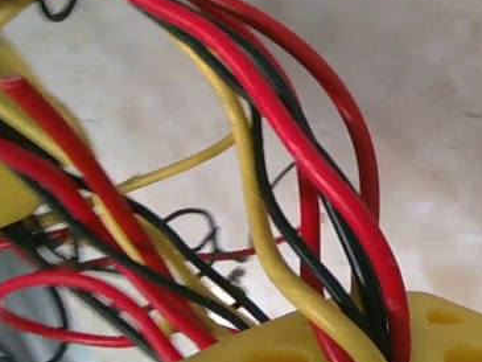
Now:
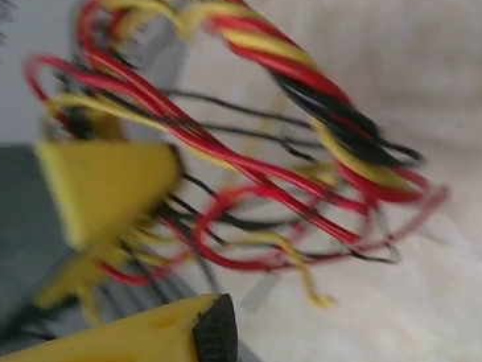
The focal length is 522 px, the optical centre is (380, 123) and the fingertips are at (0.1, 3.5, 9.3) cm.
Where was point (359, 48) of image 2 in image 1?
out of view
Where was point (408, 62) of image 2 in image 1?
[305, 42]
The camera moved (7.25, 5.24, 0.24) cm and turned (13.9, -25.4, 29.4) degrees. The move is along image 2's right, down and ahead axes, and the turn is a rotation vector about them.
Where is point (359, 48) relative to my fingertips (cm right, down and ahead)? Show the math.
Same point in image 1: out of view, so can't triangulate
Depth ~ 34.0 cm
Right of the camera = (x - centre x) * depth / focal length = (359 - 380) * 34.0 / 522 = -1.4 cm
Down from the camera = (y - centre y) * depth / focal length = (48 - 123) * 34.0 / 522 = -4.9 cm
From the fingertips = (right, down, depth) - fingertips = (-1.4, -4.9, 34.0) - (0.1, 3.5, 9.3) = (-1.5, -8.4, 24.7) cm
Between the fingers? no
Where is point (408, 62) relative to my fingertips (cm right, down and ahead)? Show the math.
Same point in image 1: (305, 42)
Lens distortion: small
Corrected for the turn = (305, 42) rotated by (-13.9, 25.4, -29.4) degrees = (534, 153)
Disparity in x = 534 - 408 = 126 px
Pixels from centre = 534 - 380 = 154 px
Depth = (focal length * move right - pixels from centre * move ahead) / disparity = (522 * 7.25 - 154 * 0.24) / 126 = (3784.5 - 36.96) / 126 = 3747.54 / 126 = 29.7 cm
Right of the camera = (x - centre x) * depth / focal length = (408 - 380) * 29.7 / 522 = 1.6 cm
Down from the camera = (y - centre y) * depth / focal length = (62 - 123) * 29.7 / 522 = -3.5 cm
From the fingertips = (right, down, depth) - fingertips = (1.6, -3.5, 29.7) - (0.1, 3.5, 9.3) = (1.5, -7.0, 20.4) cm
Between the fingers? no
